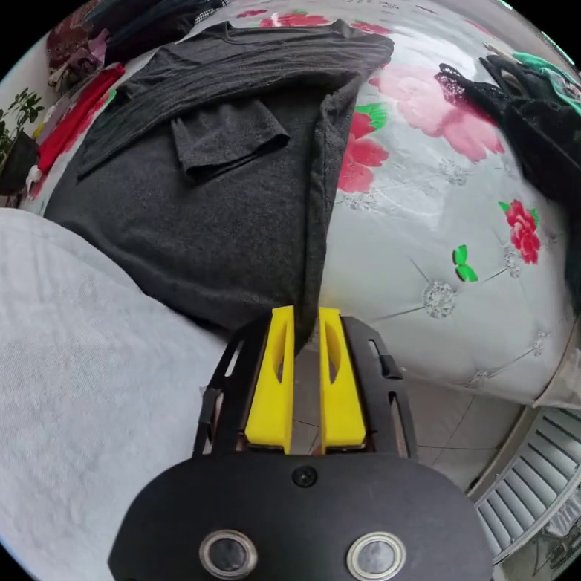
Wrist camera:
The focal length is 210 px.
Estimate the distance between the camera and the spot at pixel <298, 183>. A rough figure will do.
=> Approximately 0.17 metres
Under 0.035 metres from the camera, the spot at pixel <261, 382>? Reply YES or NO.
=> NO
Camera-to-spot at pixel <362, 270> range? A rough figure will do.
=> Approximately 0.16 metres
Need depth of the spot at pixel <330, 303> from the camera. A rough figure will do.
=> Approximately 0.16 metres
